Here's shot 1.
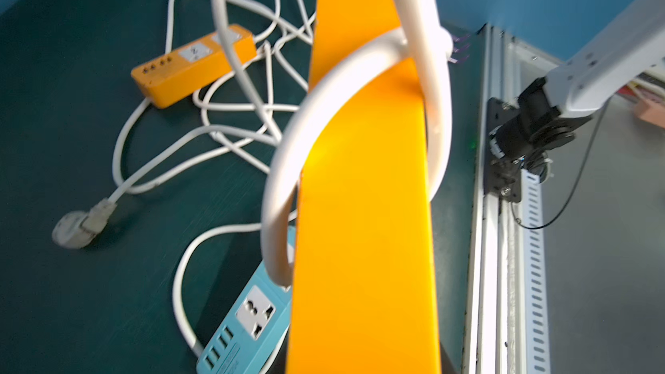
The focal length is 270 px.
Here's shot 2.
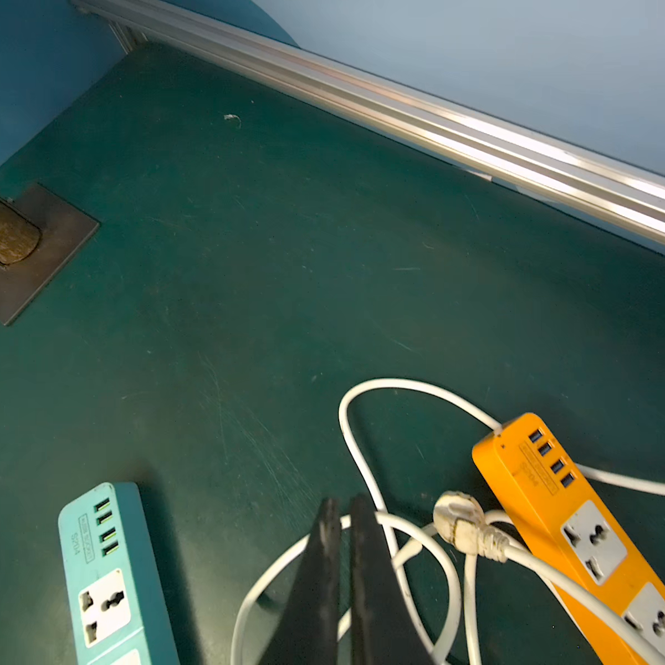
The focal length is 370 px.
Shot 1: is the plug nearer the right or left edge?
left

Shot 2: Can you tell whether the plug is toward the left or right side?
right

